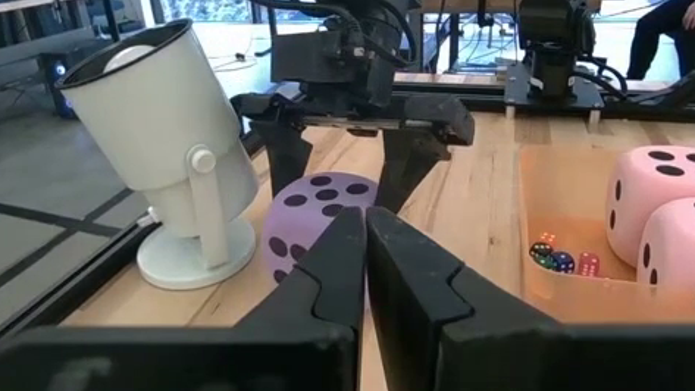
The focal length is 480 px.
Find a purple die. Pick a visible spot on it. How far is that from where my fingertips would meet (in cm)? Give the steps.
Where the fingertips would meet: at (368, 223), depth ≈ 11.0 cm
Purple die: at (310, 202), depth ≈ 33.7 cm
Ahead = object depth - fingertip depth = 33.7 - 11.0 = 22.7 cm
Right of the fingertips ≈ -2.0 cm
Down from the fingertips ≈ 2.5 cm
Straight-line distance = √(ahead² + right² + down²) = √(22.7² + (-2.0)² + 2.5²) = 22.9 cm
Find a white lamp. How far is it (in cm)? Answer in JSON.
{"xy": [143, 91], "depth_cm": 32.2}
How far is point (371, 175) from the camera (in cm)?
54.7
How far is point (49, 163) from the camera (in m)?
2.738
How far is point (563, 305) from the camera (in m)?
0.282
